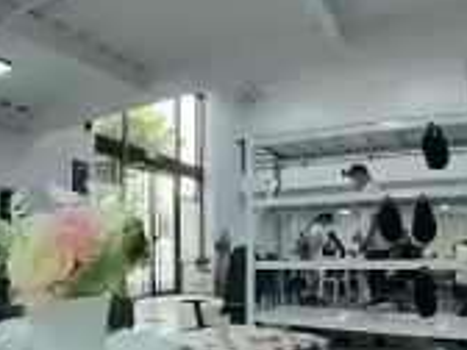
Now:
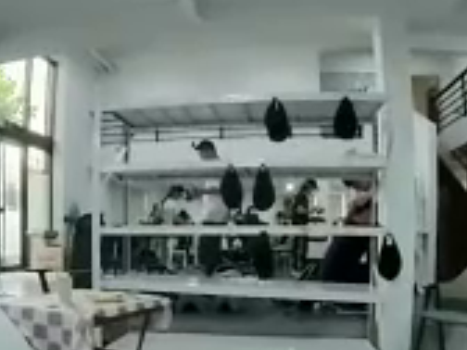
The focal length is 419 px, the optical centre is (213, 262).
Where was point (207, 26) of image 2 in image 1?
[351, 50]
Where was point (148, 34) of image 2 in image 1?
[294, 65]
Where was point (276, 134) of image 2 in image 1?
[434, 161]
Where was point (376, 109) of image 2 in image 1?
out of view
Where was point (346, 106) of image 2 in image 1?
out of view
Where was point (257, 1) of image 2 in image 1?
[402, 21]
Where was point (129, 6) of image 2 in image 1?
[272, 39]
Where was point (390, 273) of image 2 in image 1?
out of view
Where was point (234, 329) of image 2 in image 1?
out of view
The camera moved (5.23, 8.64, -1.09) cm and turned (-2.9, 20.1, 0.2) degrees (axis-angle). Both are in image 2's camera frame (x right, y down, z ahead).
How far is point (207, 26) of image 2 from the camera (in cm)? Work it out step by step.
Same point in image 1: (351, 50)
Lens distortion: too large to triangulate
Estimated depth ≈ 311.6 cm
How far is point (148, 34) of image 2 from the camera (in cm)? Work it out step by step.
Same point in image 1: (294, 65)
Lens distortion: too large to triangulate
Estimated depth ≈ 318.2 cm
